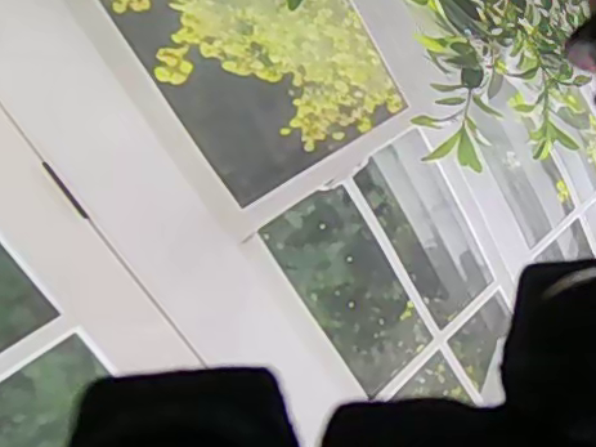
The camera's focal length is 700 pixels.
The distance from the camera to point column 169, row 19 is 0.52 m.
Seen from the camera, of point column 431, row 367 and point column 1, row 235 the further one is point column 431, row 367.
The distance between the camera and point column 448, row 246 comes out to 0.64 m.
The picture puts point column 13, row 40 at a depth of 0.48 m.
The picture puts point column 397, row 249 at a depth of 0.60 m.
The real-world distance between point column 1, row 235 and point column 169, row 19 is approximately 0.18 m.
In camera coordinates, point column 196, row 31 has a depth of 0.53 m.
